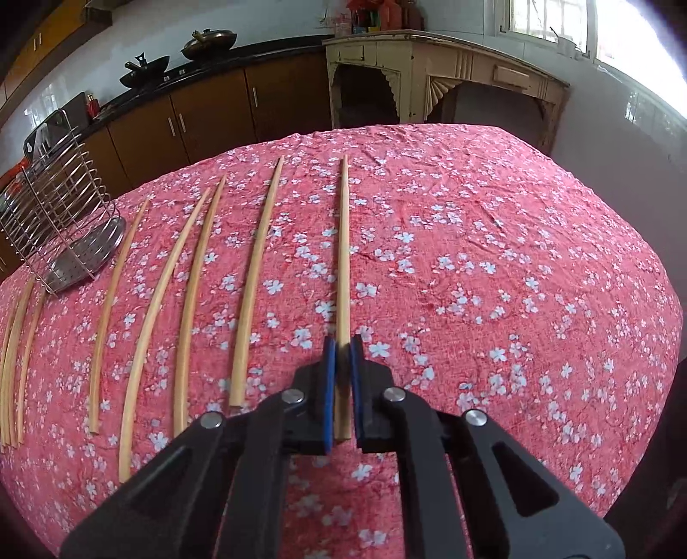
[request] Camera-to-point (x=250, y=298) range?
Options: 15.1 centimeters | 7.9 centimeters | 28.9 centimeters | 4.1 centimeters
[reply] 15.1 centimeters
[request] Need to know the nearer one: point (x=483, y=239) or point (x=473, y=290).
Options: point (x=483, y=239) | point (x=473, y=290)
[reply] point (x=473, y=290)
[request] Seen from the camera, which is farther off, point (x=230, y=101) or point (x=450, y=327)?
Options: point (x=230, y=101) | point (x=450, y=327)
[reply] point (x=230, y=101)
